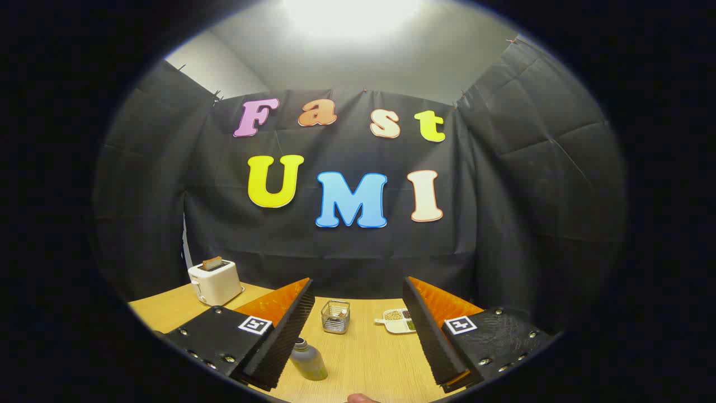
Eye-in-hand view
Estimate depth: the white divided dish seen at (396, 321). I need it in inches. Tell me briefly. Its depth is about 18.8in.
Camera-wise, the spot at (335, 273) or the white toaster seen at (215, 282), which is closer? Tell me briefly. The white toaster seen at (215, 282) is closer to the camera.
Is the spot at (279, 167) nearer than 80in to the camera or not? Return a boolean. true
